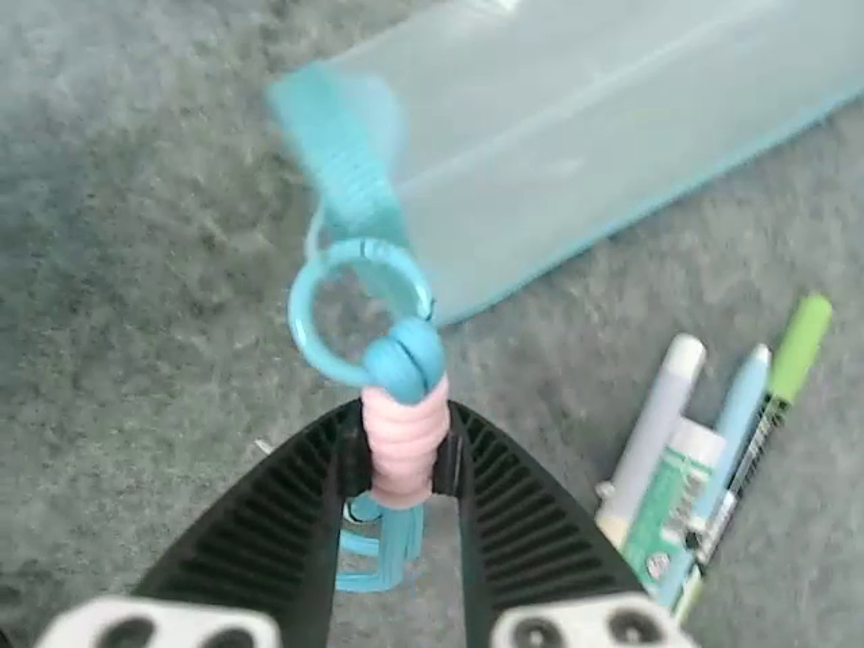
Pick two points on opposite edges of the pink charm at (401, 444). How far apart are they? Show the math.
True span ≈ 1.4 cm
Edges: (370, 449), (441, 440)
Span in the image = sqrt((441 - 370)^2 + (449 - 440)^2) = 72 px
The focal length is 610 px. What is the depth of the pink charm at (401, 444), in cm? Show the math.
Distance from the camera = focal length * true span / span in the image = 610 * 1.4 / 72 = 11.9 cm
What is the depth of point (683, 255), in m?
0.231
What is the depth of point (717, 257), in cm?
23.3
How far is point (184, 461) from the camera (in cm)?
20.7
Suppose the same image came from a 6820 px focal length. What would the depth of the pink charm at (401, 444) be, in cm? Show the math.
Distance from the camera = focal length * true span / span in the image = 6820 * 1.4 / 72 = 132.6 cm
